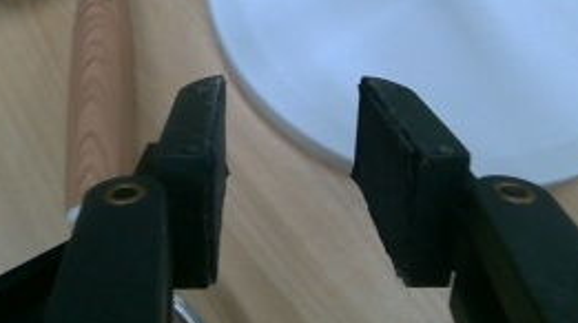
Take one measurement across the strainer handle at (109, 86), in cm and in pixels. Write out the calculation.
Physical span ≈ 2.5 cm
Opposite edges: (70, 85), (136, 87)
Span in the image = √((136 − 70)² + (87 − 85)²) = 66 px
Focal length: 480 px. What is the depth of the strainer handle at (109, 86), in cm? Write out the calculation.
Depth = focal length × physical span ÷ span in the image = 480 × 2.5 ÷ 66 = 18.2 cm
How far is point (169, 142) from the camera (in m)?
0.080
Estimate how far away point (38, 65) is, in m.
0.209
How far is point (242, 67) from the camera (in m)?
0.191
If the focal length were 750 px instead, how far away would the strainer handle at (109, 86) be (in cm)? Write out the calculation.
Depth = focal length × physical span ÷ span in the image = 750 × 2.5 ÷ 66 = 28.4 cm
